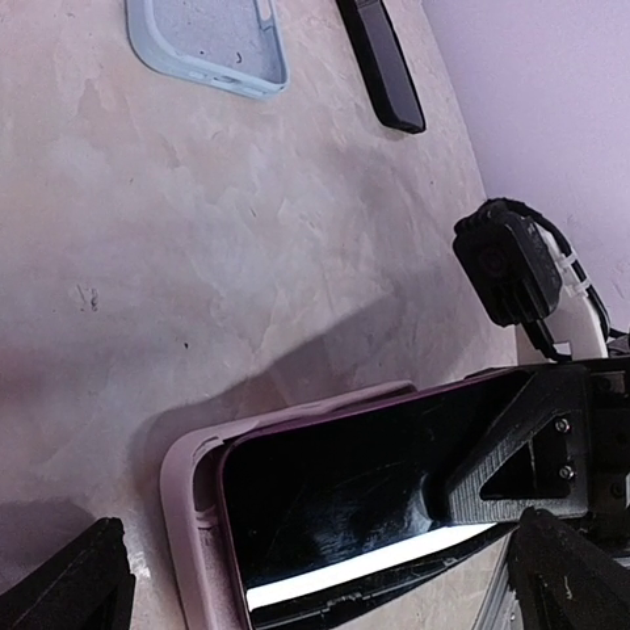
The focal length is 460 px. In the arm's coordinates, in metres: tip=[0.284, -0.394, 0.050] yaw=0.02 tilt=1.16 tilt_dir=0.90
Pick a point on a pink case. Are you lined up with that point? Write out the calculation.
Pink case: pixel (188, 482)
Where the gripper would land if lowered straight down: (229, 533)
Offset right in the image ≈ -0.012 m
Offset up in the image ≈ 0.014 m
Image right, in the arm's axes = (cos(yaw), sin(yaw)) = (cos(0.02), sin(0.02)) = (1.000, 0.020)
Image up, in the arm's axes = (-sin(yaw), cos(yaw)) = (-0.020, 1.000)
Move = offset right × image right + offset up × image up = -0.012 × (1.000, 0.020) + 0.014 × (-0.020, 1.000) = (-0.012, 0.014) m
Target = tip + move = (0.284, -0.394) + (-0.012, 0.014) = (0.272, -0.380) m
Length of the move = √((-0.012)² + 0.014²) = 0.018 m
Lined up (within 0.02 m)? 0.018 < 0.02, so yes
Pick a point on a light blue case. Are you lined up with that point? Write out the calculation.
Light blue case: pixel (223, 45)
Where the gripper would land if lowered straight down: (229, 533)
Offset right in the image ≈ -0.012 m
Offset up in the image ≈ 0.169 m
Image right, in the arm's axes = (cos(yaw), sin(yaw)) = (cos(0.02), sin(0.02)) = (1.000, 0.020)
Image up, in the arm's axes = (-sin(yaw), cos(yaw)) = (-0.020, 1.000)
Move = offset right × image right + offset up × image up = -0.012 × (1.000, 0.020) + 0.169 × (-0.020, 1.000) = (-0.015, 0.169) m
Target = tip + move = (0.284, -0.394) + (-0.015, 0.169) = (0.269, -0.225) m
Length of the move = √((-0.015)² + 0.169²) = 0.170 m
Lined up (within 0.02 m)? 0.170 ≥ 0.02, so no
